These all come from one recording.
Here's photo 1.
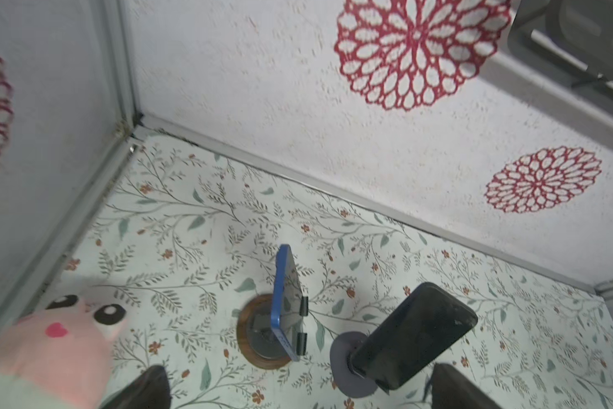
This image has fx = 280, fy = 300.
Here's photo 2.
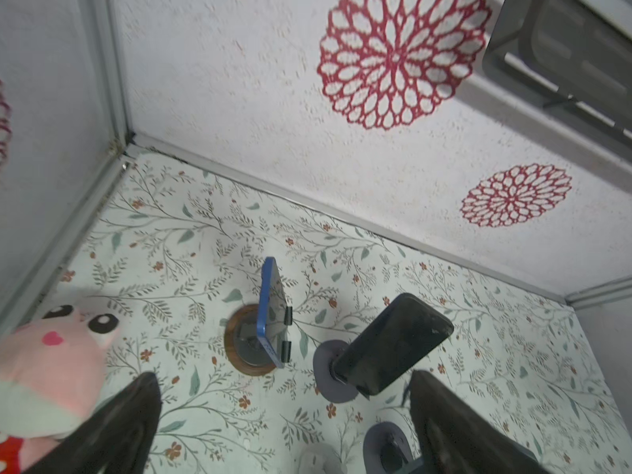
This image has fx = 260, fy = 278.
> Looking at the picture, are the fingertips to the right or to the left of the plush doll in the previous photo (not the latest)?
right
